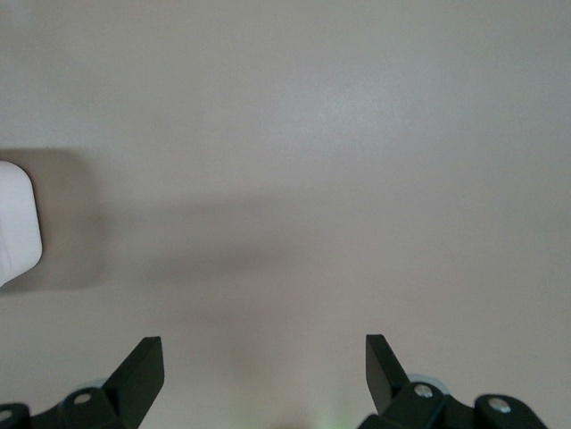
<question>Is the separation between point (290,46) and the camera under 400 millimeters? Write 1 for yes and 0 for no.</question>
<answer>0</answer>
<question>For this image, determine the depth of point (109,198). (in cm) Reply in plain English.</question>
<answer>The camera is separated from point (109,198) by 60.3 centimeters.</answer>
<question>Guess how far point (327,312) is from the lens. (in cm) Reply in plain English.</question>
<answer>Along the camera's viewing axis, point (327,312) is 64.0 centimeters out.</answer>
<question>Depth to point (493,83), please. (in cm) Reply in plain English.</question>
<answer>Seen from the camera, point (493,83) lies at a depth of 55.6 centimeters.</answer>
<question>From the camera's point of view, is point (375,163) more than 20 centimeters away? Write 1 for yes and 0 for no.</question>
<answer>1</answer>
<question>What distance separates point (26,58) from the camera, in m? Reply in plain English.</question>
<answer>From where the picture was taken, point (26,58) is about 0.558 meters away.</answer>
